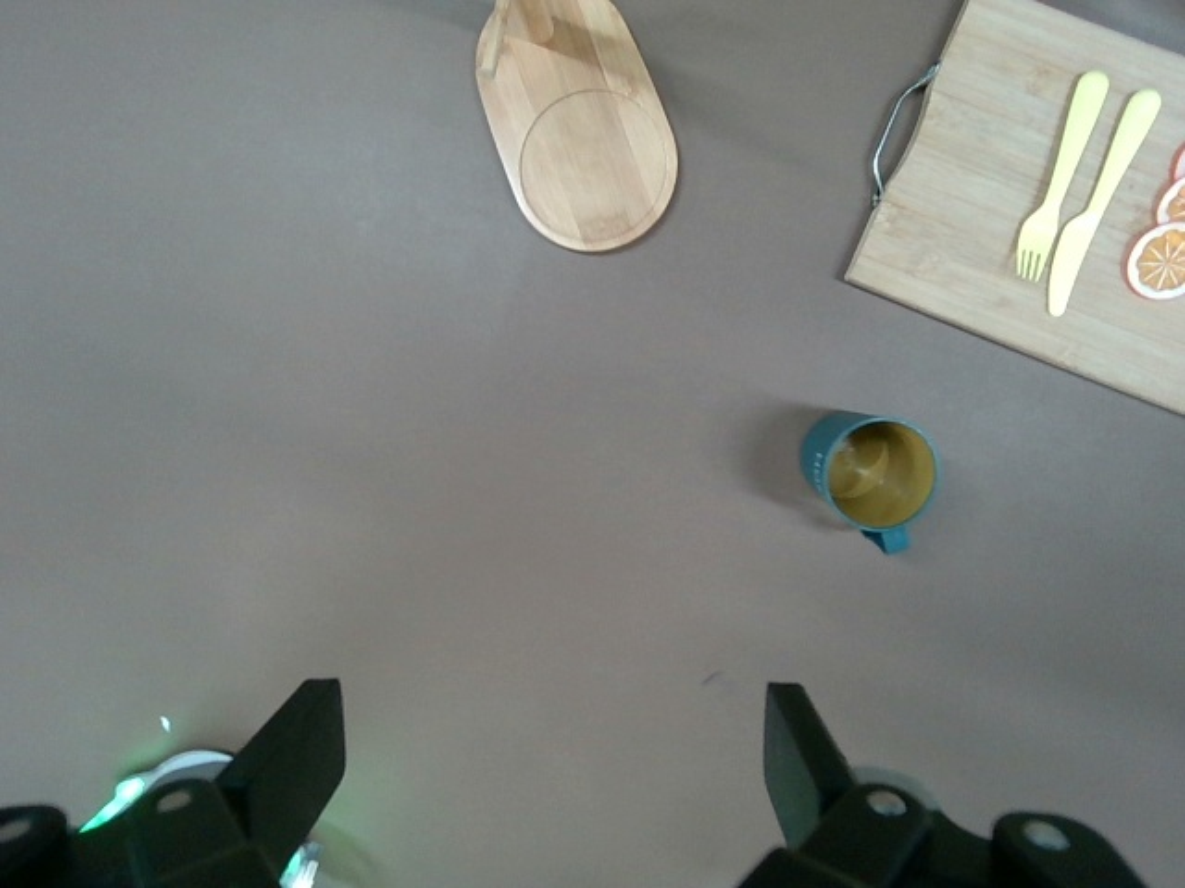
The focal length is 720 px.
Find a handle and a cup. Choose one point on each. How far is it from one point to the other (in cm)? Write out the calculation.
Handle: at (1093, 84), depth: about 53.5 cm
Cup: at (871, 463), depth: about 58.7 cm
Gap across the image: about 32.2 cm
Depth gap = 58.7 - 53.5 = 5.2 cm
Total distance = sqrt(gap across the image^2 + depth gap^2) = sqrt(32.2^2 + 5.2^2) = 32.6 cm
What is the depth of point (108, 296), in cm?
63.6
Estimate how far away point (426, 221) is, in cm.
60.8
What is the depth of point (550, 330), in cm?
61.1
